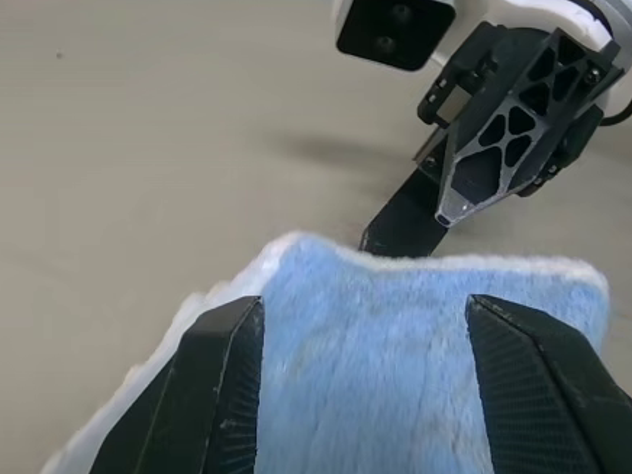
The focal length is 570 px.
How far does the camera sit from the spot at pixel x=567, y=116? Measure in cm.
20.4cm
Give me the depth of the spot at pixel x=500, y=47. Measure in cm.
20.8cm
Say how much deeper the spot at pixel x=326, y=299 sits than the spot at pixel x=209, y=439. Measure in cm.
11.9cm
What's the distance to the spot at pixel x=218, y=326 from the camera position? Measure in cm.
8.1cm
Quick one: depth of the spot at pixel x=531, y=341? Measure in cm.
7.7cm
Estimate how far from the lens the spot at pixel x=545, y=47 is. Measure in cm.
19.8cm
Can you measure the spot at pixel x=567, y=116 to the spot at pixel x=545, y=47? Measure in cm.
2.5cm
